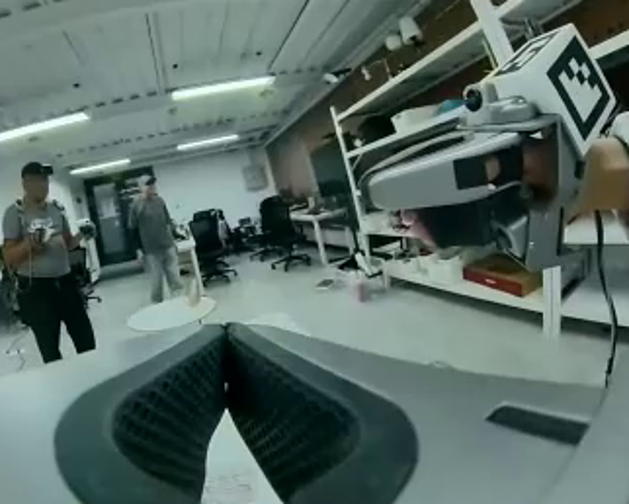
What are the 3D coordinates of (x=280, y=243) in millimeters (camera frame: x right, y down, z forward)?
(-604, -148, 5456)

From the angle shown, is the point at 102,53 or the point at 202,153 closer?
the point at 102,53

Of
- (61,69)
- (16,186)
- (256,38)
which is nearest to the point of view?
(61,69)

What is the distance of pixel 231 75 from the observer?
11.459 ft

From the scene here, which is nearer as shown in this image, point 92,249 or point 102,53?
point 102,53

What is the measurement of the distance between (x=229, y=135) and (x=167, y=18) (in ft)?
10.399

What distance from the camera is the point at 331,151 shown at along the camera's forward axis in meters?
4.210

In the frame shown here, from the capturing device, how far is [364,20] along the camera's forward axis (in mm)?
2993

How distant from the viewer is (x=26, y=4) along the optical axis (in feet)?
3.166

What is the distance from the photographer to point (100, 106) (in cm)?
294.8

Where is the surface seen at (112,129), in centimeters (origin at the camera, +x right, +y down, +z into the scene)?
(-322.6, -190.1, 379.2)

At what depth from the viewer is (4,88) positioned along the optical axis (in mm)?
1693

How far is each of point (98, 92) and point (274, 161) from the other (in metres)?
4.172

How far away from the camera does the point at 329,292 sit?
378.1 cm

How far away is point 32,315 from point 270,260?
4.458m

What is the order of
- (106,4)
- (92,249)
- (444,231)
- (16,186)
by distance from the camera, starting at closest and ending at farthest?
(444,231), (106,4), (16,186), (92,249)

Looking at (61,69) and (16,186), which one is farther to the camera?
(16,186)

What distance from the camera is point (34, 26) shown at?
107.2cm

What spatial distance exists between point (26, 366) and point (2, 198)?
3250 millimetres

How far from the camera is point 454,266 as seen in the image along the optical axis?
8.773 ft

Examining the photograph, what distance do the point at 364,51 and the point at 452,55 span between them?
6.403 feet

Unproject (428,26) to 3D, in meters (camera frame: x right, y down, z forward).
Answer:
(1.308, -2.155, 2.529)

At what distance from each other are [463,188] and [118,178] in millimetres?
5979
